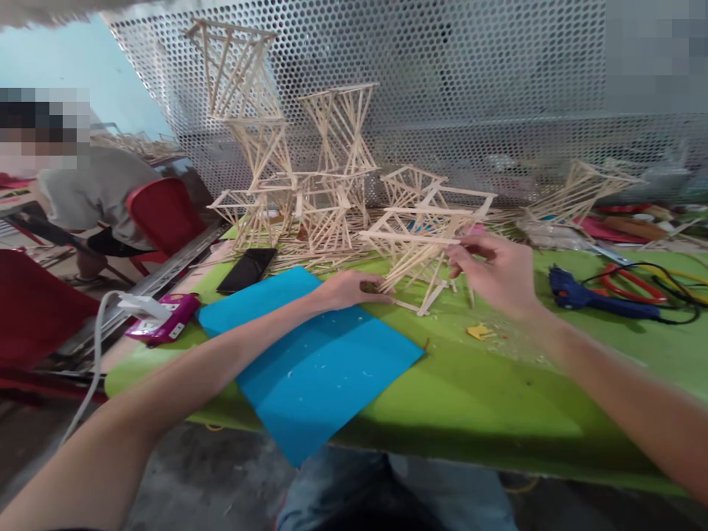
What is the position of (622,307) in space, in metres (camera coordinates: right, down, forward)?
(0.387, 0.082, 0.366)

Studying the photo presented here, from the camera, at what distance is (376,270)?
0.46 metres

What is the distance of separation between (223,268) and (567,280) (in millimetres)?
636

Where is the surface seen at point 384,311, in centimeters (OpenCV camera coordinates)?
(4.7, 9.9, 37.5)

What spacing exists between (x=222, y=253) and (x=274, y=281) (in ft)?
0.69

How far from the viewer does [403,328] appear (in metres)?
0.35

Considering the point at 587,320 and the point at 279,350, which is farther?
the point at 587,320

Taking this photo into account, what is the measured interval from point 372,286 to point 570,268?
380 millimetres

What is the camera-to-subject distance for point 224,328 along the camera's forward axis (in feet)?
1.11

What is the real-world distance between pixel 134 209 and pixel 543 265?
4.883ft

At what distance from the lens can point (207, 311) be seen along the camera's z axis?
368 mm

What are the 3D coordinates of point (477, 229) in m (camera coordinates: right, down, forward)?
(0.301, -0.118, 0.597)

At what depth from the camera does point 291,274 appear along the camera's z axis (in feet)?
1.44

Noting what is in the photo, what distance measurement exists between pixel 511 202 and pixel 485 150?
8.36 inches

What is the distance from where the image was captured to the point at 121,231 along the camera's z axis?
1.06 meters

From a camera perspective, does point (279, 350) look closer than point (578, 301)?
Yes

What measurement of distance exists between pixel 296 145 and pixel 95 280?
2014 mm

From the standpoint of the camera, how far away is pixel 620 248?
516 millimetres

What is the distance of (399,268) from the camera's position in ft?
1.22

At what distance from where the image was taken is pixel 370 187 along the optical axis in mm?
670
